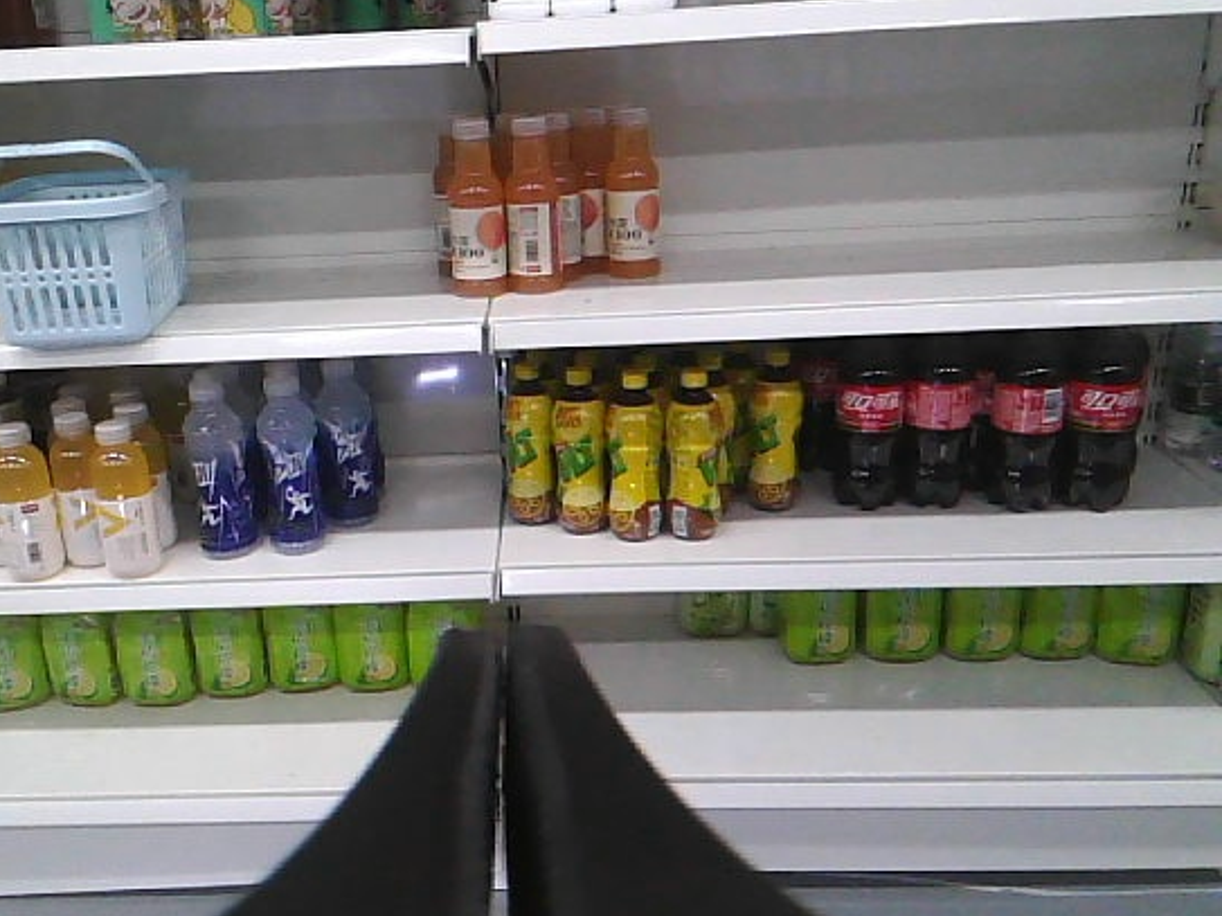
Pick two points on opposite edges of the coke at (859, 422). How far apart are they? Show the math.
True size ≈ 7.5 cm
Edge pixels: (835, 421), (900, 426)
Size in pixels = √((900 − 835)² + (426 − 421)²) = 65 px
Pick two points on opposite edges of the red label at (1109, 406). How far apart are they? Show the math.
True size ≈ 8.2 cm
Edge pixels: (1067, 405), (1141, 408)
Size in pixels = √((1141 − 1067)² + (408 − 405)²) = 74 px
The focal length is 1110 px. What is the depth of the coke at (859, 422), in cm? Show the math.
Depth = focal length × true size / size in pixels = 1110 × 7.5 / 65 = 128.1 cm
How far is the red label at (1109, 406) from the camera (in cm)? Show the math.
Depth = focal length × true size / size in pixels = 1110 × 8.2 / 74 = 123.0 cm
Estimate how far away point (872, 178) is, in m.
1.447
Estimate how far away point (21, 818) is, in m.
1.346
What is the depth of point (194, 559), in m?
1.358
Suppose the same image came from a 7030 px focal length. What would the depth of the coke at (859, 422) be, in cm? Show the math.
Depth = focal length × true size / size in pixels = 7030 × 7.5 / 65 = 811.2 cm
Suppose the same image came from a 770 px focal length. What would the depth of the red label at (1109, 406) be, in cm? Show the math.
Depth = focal length × true size / size in pixels = 770 × 8.2 / 74 = 85.3 cm
